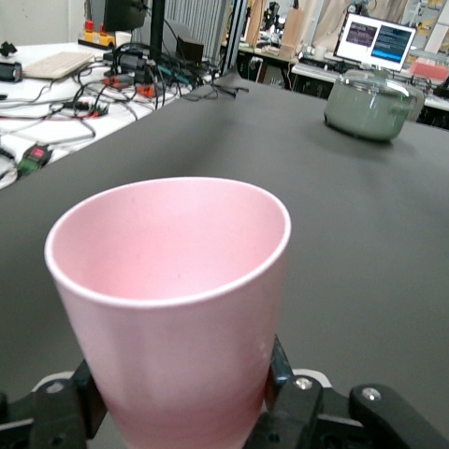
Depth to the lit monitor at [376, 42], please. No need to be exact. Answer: 271 cm
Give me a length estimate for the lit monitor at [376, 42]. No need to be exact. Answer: 51 cm
